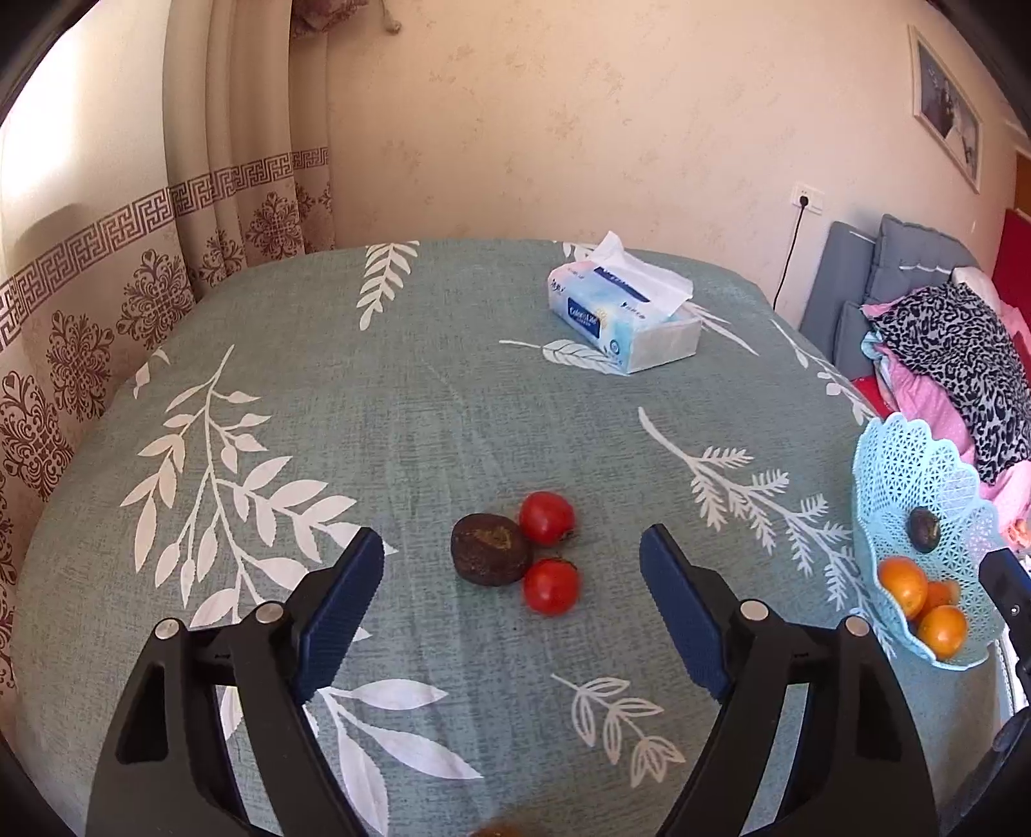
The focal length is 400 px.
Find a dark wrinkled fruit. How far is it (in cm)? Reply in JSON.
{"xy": [491, 553], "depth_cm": 17.8}
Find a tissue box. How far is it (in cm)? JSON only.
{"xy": [610, 312], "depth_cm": 30.8}
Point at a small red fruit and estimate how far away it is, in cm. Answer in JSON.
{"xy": [549, 583], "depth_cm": 16.8}
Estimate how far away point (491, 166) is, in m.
0.892
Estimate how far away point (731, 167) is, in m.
0.901
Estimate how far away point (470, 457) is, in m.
0.245
